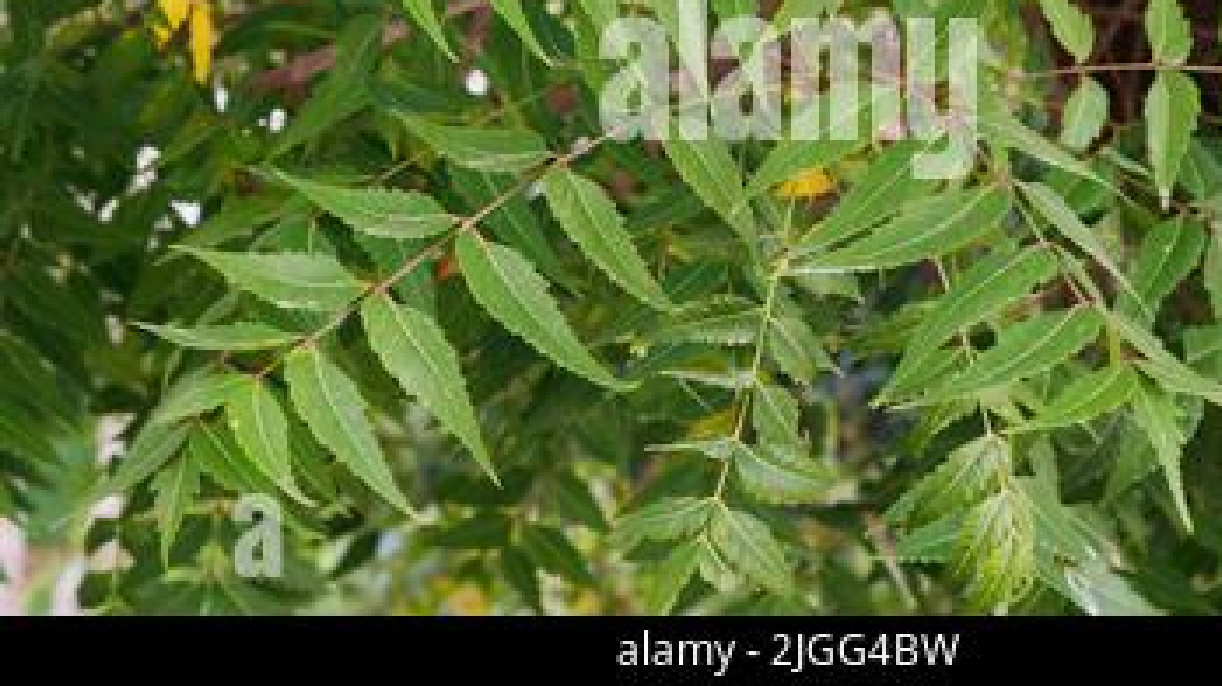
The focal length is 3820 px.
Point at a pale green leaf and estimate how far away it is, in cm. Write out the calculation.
Location: (425, 369)
Edges: (376, 295), (495, 477)
Size in pixels = √((495 − 376)² + (477 − 295)²) = 217 px
Actual size ≈ 6.2 cm
Distance = focal length × actual size ÷ size in pixels = 3820 × 6.2 ÷ 217 = 109.1 cm
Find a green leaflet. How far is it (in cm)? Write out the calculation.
Location: (919, 232)
Edges: (800, 271), (1006, 201)
Size in pixels = √((1006 − 800)² + (271 − 201)²) = 218 px
Actual size ≈ 6.0 cm
Distance = focal length × actual size ÷ size in pixels = 3820 × 6.0 ÷ 218 = 105.1 cm
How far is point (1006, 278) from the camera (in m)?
1.059
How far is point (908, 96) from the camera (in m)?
1.063
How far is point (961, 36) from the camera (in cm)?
105.6
